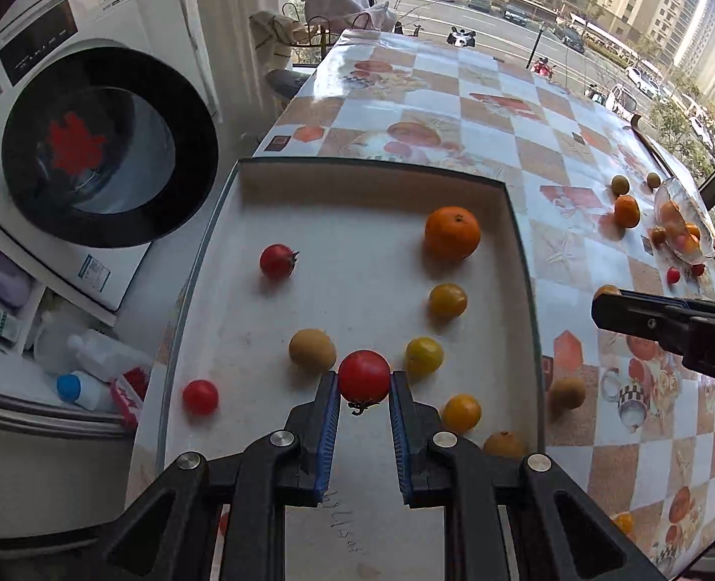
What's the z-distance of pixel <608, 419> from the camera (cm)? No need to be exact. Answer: Its depth is about 17 centimetres.
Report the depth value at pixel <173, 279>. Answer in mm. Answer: 810 millimetres or so.
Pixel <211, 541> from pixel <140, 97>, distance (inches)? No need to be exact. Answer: Best guess: 21 inches.
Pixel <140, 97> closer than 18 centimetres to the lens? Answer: no
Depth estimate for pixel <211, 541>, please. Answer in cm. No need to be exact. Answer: Maybe 5 centimetres.
